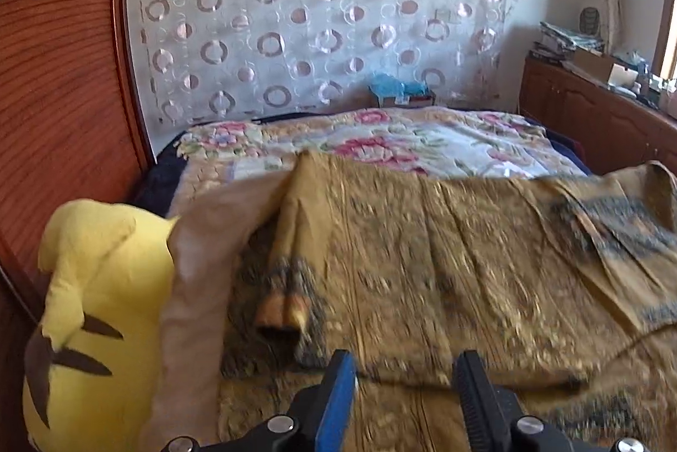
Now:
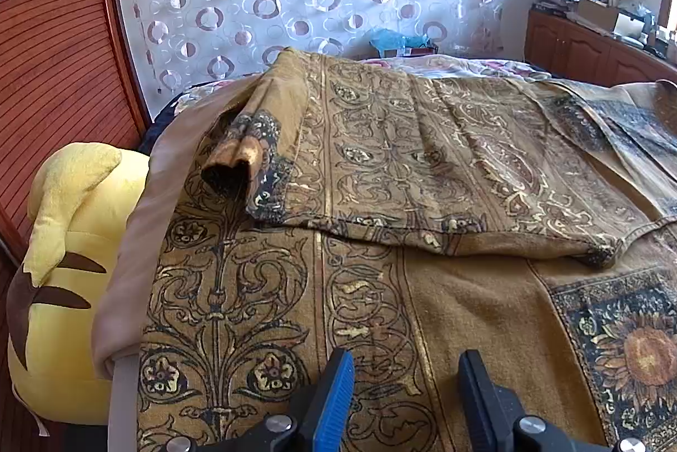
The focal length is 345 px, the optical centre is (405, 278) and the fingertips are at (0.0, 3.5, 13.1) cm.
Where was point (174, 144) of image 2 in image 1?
[199, 240]
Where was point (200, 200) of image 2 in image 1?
[245, 332]
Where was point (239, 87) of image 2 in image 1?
[261, 186]
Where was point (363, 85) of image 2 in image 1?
[379, 196]
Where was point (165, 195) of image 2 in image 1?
[202, 306]
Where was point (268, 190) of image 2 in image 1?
[309, 334]
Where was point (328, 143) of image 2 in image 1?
[353, 272]
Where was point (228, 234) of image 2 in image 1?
[278, 372]
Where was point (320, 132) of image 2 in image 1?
[345, 260]
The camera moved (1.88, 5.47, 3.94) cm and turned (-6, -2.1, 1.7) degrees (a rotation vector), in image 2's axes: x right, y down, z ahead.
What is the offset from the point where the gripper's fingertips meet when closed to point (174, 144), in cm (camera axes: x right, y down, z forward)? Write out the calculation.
In image 1: (199, 240)
Lens distortion: too large to triangulate
Estimated depth ≈ 21.3 cm
Right of the camera ≈ -18.4 cm
Down from the camera ≈ -10.6 cm
Offset = (right, down, depth) - fingertips = (-18.4, -10.6, 21.3) - (0.0, 3.5, 13.1) = (-18.4, -14.1, 8.2) cm
Between the fingers? no
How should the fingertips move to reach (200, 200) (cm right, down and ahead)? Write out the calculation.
In image 1: (245, 332)
Lens distortion: too large to triangulate
Estimated depth ≈ 15.1 cm
Right of the camera ≈ -10.5 cm
Down from the camera ≈ -4.0 cm
Offset = (right, down, depth) - fingertips = (-10.5, -4.0, 15.1) - (0.0, 3.5, 13.1) = (-10.5, -7.5, 2.0) cm
Between the fingers? no
